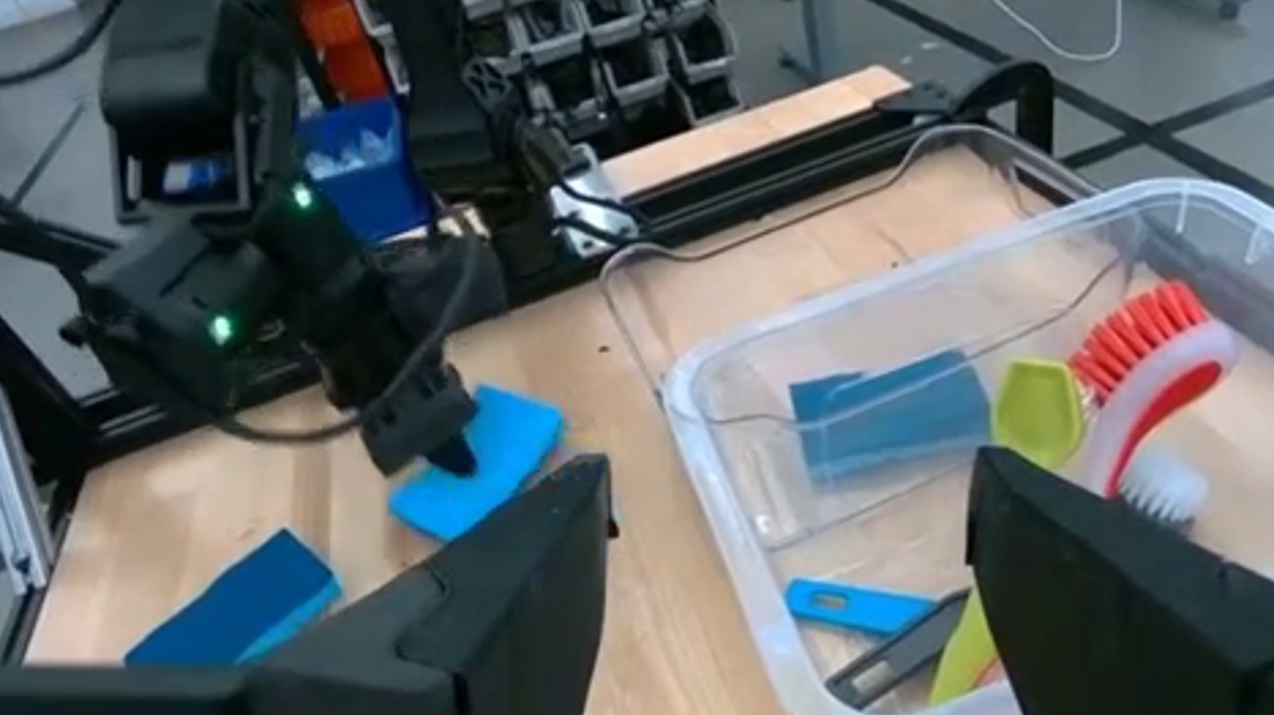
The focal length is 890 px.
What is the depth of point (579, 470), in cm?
10.0
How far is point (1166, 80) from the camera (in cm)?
242.1
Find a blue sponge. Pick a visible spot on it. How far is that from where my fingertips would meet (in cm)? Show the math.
Where the fingertips would meet: at (782, 486), depth ≈ 10.9 cm
Blue sponge: at (440, 503), depth ≈ 51.6 cm
Forward = object depth - fingertip depth = 51.6 - 10.9 = 40.7 cm
Right of the fingertips ≈ -16.1 cm
Down from the fingertips ≈ 8.0 cm
Total distance = sqrt(forward^2 + right^2 + down^2) = sqrt(40.7^2 + (-16.1)^2 + 8.0^2) = 44.5 cm
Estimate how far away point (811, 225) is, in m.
0.688
